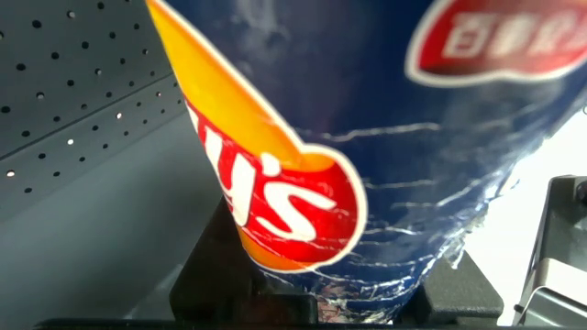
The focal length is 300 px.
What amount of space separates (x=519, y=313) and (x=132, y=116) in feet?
1.769

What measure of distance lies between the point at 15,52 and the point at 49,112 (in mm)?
51

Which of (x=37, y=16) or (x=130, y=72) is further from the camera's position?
(x=130, y=72)

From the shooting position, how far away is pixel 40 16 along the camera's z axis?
0.721 ft

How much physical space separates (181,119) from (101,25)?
5.49 inches

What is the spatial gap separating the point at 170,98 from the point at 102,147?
0.298 feet

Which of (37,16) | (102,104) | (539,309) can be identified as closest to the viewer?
(37,16)

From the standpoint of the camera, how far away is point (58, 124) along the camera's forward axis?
0.866 ft

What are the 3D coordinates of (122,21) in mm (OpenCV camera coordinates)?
(-154, -133, 267)

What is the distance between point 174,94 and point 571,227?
58.3 centimetres

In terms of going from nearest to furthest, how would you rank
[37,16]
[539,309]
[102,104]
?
[37,16]
[102,104]
[539,309]

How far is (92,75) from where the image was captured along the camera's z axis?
26.9 cm

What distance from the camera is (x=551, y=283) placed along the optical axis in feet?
1.247

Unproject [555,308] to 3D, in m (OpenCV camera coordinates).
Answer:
(0.328, 0.175, 0.371)

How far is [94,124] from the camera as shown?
29.1 centimetres

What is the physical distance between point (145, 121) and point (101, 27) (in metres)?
0.108

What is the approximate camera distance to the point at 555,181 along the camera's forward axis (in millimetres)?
488

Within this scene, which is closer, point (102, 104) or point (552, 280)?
point (102, 104)

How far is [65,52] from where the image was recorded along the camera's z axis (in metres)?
0.243

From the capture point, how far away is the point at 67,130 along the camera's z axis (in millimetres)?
272

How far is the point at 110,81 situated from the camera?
0.935 ft

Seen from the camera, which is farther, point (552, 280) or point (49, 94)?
point (552, 280)

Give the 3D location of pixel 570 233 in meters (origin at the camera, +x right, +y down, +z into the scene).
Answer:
(0.405, 0.094, 0.432)
